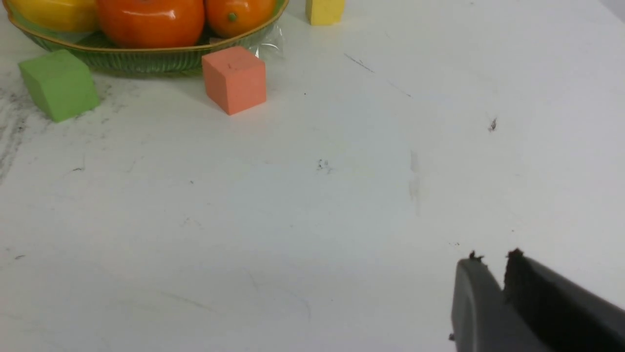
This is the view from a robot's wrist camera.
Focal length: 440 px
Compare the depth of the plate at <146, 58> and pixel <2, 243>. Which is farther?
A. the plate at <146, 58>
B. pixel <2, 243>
A
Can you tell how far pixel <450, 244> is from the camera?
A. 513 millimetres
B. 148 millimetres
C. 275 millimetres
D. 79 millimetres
C
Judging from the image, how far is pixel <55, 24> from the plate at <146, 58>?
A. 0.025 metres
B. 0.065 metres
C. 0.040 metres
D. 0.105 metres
D
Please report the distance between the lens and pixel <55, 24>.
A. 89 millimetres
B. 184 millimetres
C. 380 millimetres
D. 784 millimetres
C
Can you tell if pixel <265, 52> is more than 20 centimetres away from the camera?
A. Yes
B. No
A
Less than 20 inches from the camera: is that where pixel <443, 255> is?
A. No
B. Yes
B
